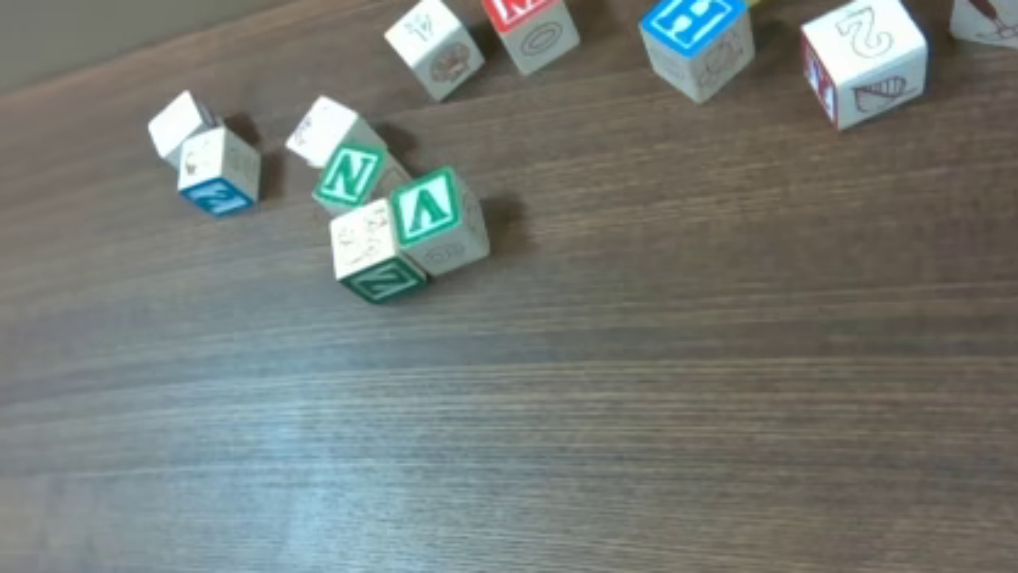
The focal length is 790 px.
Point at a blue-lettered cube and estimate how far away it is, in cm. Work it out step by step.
Position in the image: (697, 35)
Edges: (665, 0), (733, 74)
Span in pixels = sqrt((733 - 665)^2 + (74 - 0)^2) = 100 px
True span ≈ 4.0 cm
Depth = focal length * true span / span in pixels = 790 * 4.0 / 100 = 31.6 cm
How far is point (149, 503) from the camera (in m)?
0.383
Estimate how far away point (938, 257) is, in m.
0.267
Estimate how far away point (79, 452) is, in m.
0.416
